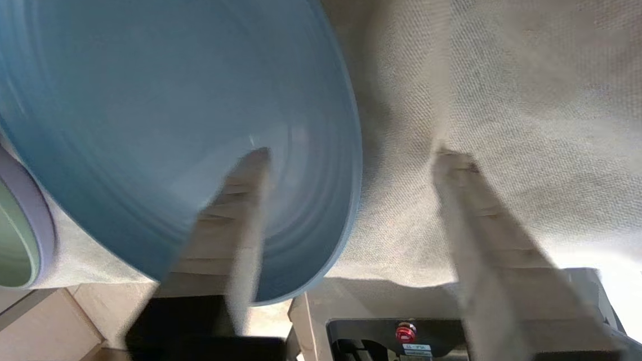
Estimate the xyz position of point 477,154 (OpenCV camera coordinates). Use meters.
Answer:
(0.059, -0.010, 0.136)

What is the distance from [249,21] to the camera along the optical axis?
12.3 cm

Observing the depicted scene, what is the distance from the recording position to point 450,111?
0.417ft

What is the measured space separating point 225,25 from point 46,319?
1739 millimetres

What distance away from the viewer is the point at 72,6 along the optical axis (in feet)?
0.491

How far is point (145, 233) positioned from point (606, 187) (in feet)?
0.692

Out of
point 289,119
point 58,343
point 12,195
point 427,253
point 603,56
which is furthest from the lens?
point 58,343

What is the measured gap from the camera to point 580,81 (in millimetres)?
106

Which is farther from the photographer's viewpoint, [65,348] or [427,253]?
[65,348]

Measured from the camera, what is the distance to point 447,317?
46.5 centimetres

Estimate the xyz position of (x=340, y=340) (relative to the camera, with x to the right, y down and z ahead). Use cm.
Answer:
(3.2, 26.1, 58.5)

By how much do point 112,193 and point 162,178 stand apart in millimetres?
28

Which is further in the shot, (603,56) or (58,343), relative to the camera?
(58,343)

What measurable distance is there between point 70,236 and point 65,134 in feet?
0.324

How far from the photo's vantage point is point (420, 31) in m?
0.112

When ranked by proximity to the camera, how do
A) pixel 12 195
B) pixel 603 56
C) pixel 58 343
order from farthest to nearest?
pixel 58 343
pixel 12 195
pixel 603 56

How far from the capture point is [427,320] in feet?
1.579

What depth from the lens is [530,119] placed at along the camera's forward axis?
0.394ft

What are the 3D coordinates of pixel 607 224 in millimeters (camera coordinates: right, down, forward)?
(106, 16, 131)

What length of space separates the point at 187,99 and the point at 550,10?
0.138m

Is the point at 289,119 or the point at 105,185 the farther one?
the point at 105,185

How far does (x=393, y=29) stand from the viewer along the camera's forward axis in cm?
11.4

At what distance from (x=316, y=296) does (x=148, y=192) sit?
404mm
